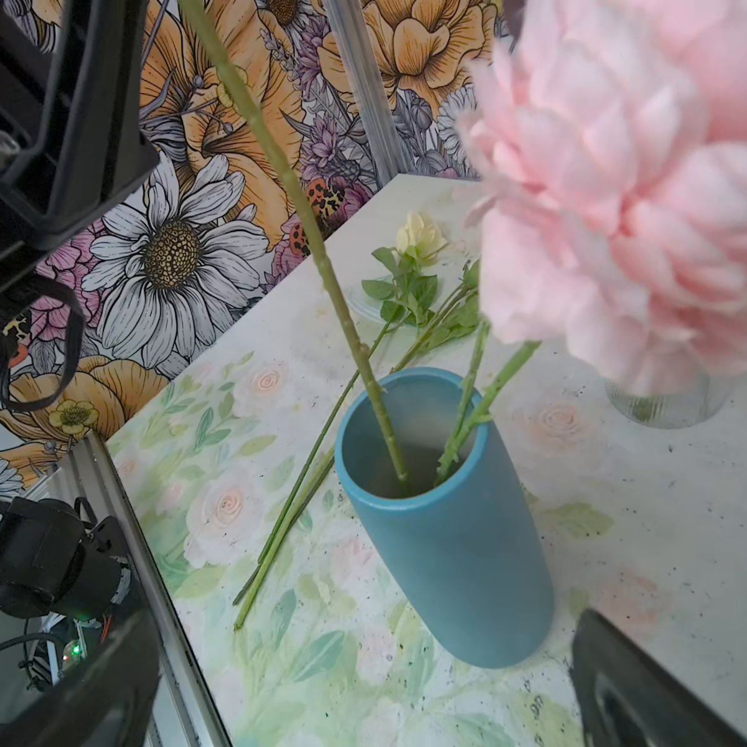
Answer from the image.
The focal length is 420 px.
Question: Turn the image a quarter turn anticlockwise: which of the pink bloom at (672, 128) or the vase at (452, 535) is then nearer the right-hand edge? Format: JSON
Answer: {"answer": "the vase"}

Question: With a gradient filter shading the lower part of the frame, which of the vase or the pink bloom receives heavier shading? Format: JSON
Answer: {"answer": "the vase"}

Question: If the pink bloom were moved to the opposite side of the gripper, would it then be to the left of the gripper from the camera's view? Format: JSON
Answer: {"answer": "yes"}

Question: A rangefinder aimed at the vase accidentally measured the pink bloom instead. Is the resulting reading for the vase too low or too high? Format: JSON
Answer: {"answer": "too low"}

